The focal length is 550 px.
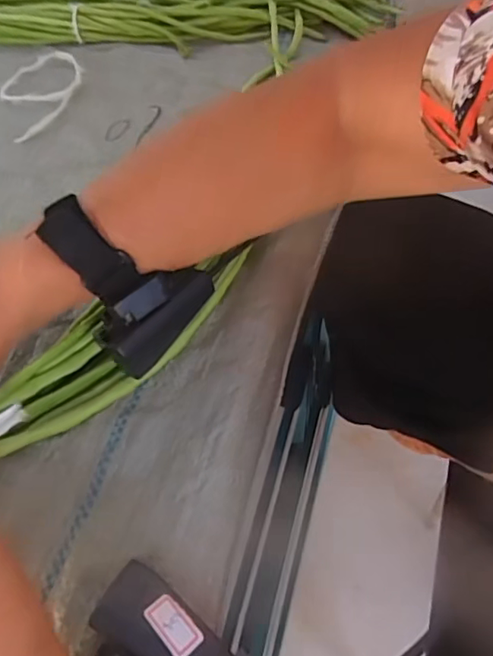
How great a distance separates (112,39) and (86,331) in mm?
359

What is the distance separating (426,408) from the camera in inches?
25.07

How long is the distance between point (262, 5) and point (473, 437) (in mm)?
516

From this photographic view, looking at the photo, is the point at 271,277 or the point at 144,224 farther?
the point at 271,277

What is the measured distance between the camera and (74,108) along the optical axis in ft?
1.614

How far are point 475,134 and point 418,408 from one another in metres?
0.456

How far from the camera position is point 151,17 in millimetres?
520

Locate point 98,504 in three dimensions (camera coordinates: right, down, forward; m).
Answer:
(-0.076, 0.091, 0.295)

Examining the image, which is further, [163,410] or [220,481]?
[163,410]

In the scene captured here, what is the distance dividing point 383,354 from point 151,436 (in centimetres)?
39.6

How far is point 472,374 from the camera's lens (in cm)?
61.8

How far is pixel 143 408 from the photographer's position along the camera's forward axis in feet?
1.058

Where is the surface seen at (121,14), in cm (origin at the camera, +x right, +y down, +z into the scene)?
(-12.1, -30.5, 52.7)

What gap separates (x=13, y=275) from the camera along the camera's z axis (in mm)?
283

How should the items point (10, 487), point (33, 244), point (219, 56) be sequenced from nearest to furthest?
point (33, 244)
point (10, 487)
point (219, 56)

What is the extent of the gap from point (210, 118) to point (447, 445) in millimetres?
503

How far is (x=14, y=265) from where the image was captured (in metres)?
0.282

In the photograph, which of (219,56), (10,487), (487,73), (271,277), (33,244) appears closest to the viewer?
(487,73)

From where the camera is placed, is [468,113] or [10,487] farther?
[10,487]

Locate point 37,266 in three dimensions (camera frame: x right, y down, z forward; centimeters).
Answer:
(-10.5, -3.2, 28.3)

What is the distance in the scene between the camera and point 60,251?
0.923 ft

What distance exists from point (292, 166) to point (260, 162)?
18mm

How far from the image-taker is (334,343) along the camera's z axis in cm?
65.3
